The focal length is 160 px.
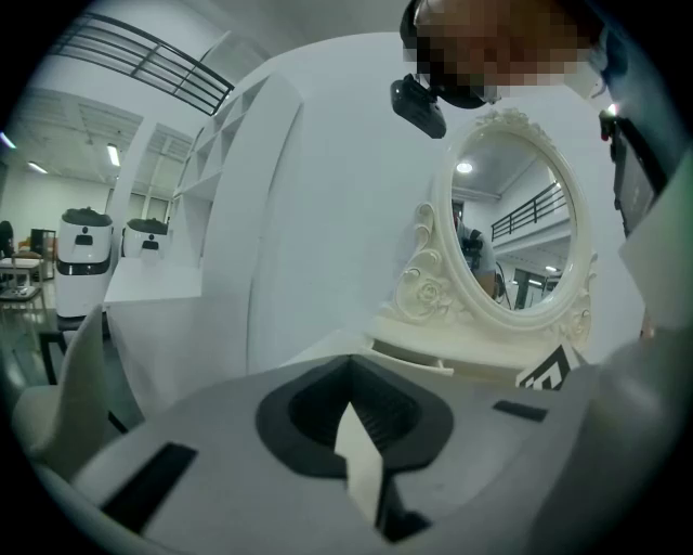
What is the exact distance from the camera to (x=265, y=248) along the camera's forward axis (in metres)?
0.673

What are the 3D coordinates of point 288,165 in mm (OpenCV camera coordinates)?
(-267, -503, 633)

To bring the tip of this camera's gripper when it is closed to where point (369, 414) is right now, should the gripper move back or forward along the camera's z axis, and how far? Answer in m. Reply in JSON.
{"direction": "back", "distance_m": 0.032}

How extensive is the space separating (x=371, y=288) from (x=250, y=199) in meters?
0.614

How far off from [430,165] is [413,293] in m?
0.387

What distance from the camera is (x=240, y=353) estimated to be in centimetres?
69.7

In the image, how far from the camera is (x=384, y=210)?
18.58 inches

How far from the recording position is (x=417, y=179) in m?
0.426

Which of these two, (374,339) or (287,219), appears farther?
(287,219)

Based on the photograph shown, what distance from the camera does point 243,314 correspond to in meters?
0.685

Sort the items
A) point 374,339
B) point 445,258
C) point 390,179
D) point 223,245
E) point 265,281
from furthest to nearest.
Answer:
point 265,281 → point 223,245 → point 390,179 → point 445,258 → point 374,339

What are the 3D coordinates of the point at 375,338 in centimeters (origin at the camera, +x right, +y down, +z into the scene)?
(5.4, 12.2, 30.5)

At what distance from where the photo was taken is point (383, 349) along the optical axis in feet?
1.000

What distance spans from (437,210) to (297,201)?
513 mm

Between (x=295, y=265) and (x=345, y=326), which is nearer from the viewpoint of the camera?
(x=345, y=326)

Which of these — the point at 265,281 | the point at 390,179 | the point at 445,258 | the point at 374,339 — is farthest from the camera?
the point at 265,281

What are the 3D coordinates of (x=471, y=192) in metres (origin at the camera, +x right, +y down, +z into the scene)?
(0.353, -0.239, 0.368)

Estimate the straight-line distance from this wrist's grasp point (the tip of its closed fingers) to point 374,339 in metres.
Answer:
0.213

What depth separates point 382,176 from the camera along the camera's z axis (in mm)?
469

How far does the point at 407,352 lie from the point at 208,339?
74.8 centimetres

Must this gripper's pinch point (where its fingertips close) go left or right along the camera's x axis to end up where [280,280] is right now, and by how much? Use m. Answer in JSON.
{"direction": "left", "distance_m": 0.278}

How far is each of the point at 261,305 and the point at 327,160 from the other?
670 millimetres

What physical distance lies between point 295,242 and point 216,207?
1.083 feet

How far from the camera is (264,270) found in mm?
676

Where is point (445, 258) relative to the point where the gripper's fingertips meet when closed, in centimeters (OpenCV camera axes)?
(22.6, -9.6, 24.5)

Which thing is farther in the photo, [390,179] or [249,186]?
[249,186]

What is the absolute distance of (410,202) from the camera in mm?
439
